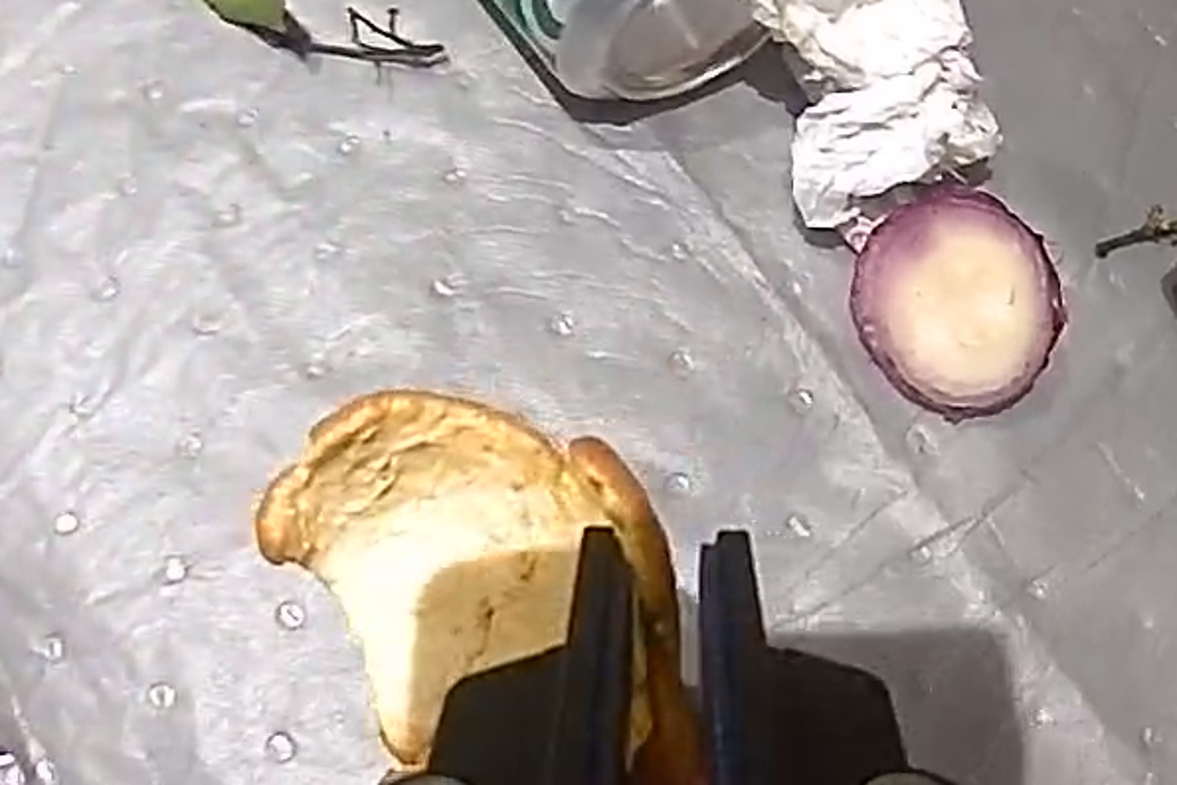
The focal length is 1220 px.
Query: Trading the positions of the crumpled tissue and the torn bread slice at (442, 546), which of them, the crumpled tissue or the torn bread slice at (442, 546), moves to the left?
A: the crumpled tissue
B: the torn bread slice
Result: A: the crumpled tissue
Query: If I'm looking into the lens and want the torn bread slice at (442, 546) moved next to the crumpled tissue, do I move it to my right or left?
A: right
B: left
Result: B: left
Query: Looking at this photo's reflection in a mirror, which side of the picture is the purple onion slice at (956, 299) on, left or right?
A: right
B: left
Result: B: left
